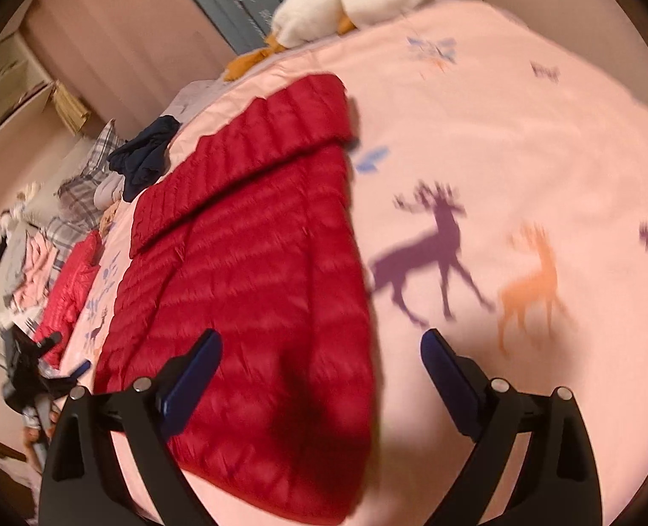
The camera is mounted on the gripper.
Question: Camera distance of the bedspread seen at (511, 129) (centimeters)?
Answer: 18.0 centimeters from the camera.

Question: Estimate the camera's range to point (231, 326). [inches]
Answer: About 6.9 inches.

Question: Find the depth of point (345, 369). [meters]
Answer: It's roughly 0.134 meters from the lens.

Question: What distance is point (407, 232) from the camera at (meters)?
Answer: Around 0.182 meters.

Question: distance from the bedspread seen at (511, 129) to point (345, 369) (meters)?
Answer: My estimate is 0.257 meters.

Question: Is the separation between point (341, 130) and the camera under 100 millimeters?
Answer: no

